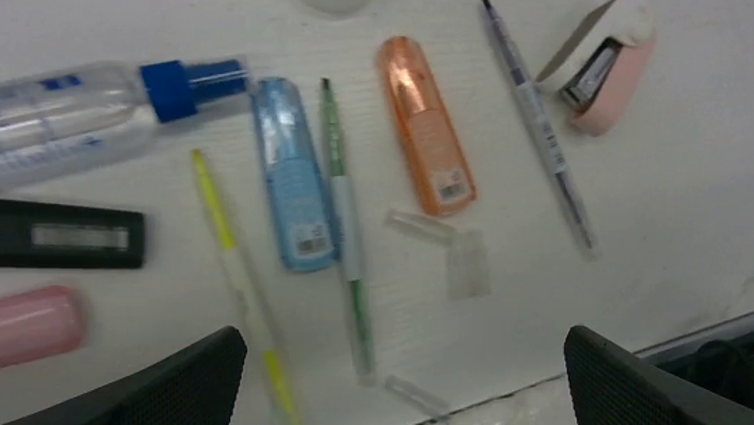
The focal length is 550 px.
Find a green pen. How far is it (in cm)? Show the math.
Location: (341, 190)
Edges: (328, 79), (367, 381)
Size in the image = sqrt((367 - 328)^2 + (381 - 79)^2) = 305 px
Physical size: about 14.4 cm
Depth = focal length * physical size / size in the image = 550 * 14.4 / 305 = 26.0 cm
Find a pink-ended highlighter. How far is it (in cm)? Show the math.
Location: (31, 325)
Edges: (15, 295), (30, 359)
Size in the image = sqrt((30 - 15)^2 + (359 - 295)^2) = 66 px
Physical size: about 2.6 cm
Depth = focal length * physical size / size in the image = 550 * 2.6 / 66 = 21.7 cm
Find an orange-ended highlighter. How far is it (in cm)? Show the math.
Location: (437, 164)
Edges: (396, 38), (453, 212)
Size in the image = sqrt((453 - 396)^2 + (212 - 38)^2) = 183 px
Physical size: about 8.5 cm
Depth = focal length * physical size / size in the image = 550 * 8.5 / 183 = 25.5 cm
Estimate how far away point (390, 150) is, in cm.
26.3
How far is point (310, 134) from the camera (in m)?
0.247
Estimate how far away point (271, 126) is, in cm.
23.6
